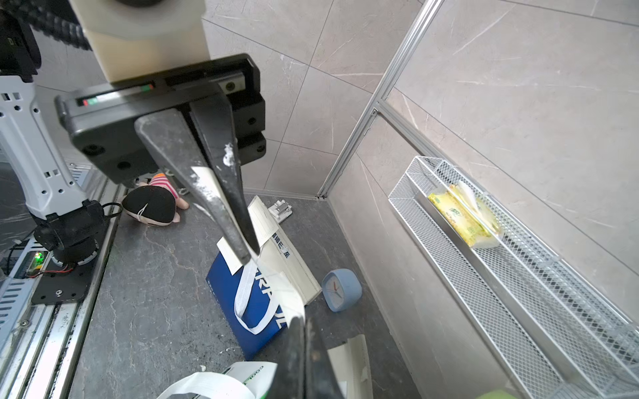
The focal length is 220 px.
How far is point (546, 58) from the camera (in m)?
0.434
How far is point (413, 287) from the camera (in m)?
0.644
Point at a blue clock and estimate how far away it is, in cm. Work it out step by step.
Pixel: (340, 283)
Edges: (324, 297), (358, 280)
Apparent size = √((358 - 324)² + (297 - 280)²) = 38 px
Actual size ≈ 10.6 cm
Distance from the camera = focal length × actual size / apparent size = 220 × 10.6 / 38 = 61.4 cm
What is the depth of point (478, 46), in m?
0.541
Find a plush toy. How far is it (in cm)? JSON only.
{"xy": [151, 201], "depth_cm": 53.3}
